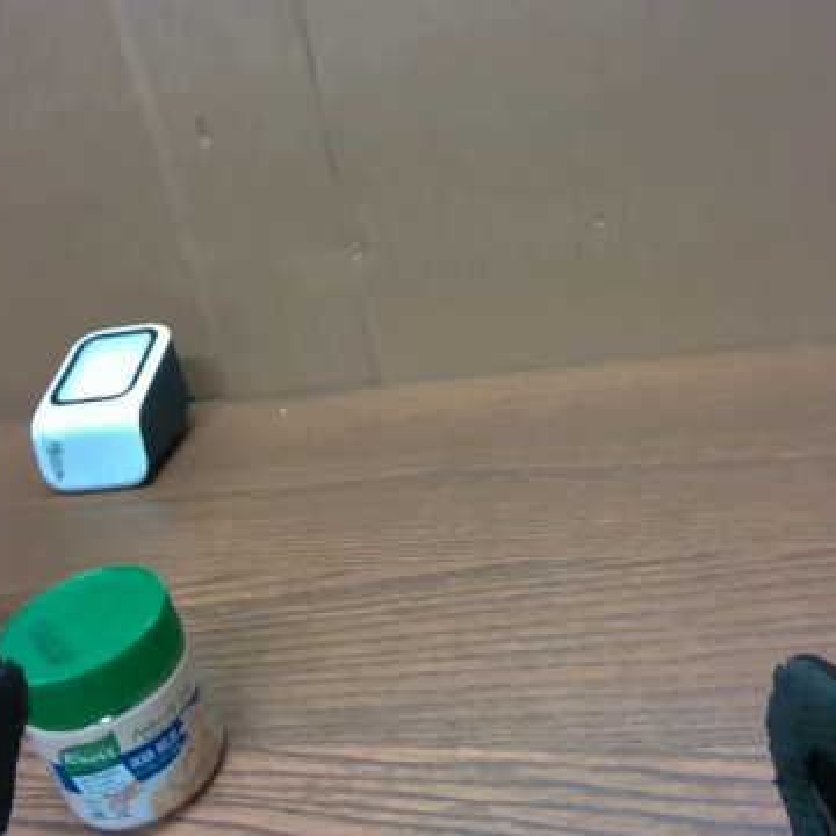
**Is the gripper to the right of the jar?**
yep

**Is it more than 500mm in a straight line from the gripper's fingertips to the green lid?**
nope

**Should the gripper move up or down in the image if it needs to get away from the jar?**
up

